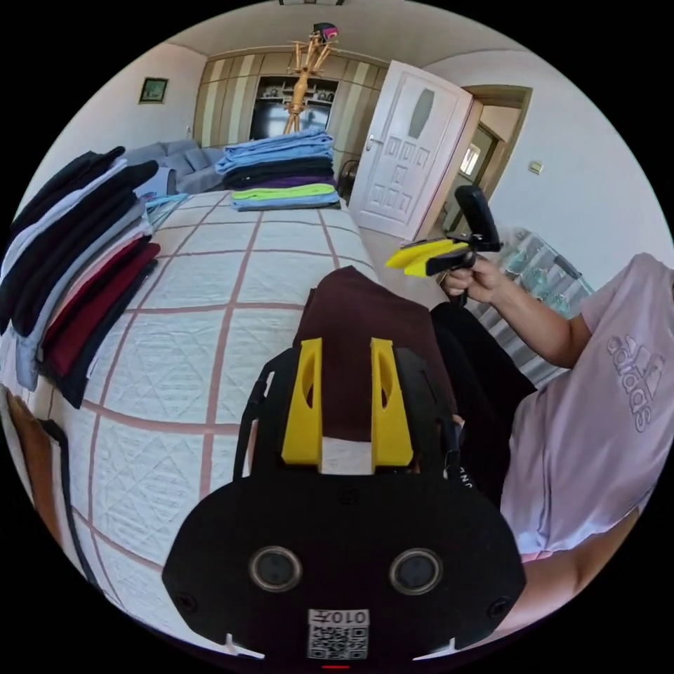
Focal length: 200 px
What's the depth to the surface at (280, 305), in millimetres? 334 millimetres
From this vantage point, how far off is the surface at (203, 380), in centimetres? 22.8 centimetres
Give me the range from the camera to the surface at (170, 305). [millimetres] 288 millimetres
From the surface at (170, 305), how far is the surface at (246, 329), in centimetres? 18.0 centimetres
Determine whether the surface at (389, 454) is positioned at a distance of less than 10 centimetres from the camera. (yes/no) yes
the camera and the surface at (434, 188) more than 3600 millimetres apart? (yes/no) no
